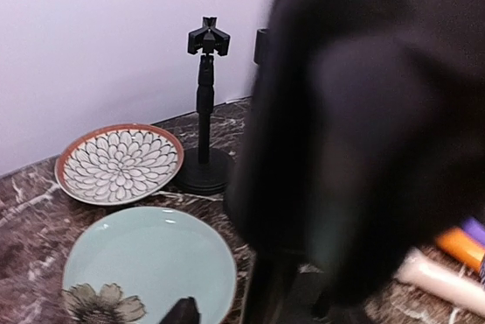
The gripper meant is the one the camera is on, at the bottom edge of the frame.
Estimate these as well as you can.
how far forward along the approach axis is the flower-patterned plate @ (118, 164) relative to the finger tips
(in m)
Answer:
Approx. 0.341m.
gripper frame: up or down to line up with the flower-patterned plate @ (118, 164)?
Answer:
Move the gripper down.
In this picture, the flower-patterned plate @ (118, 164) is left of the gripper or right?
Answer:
Should be left.
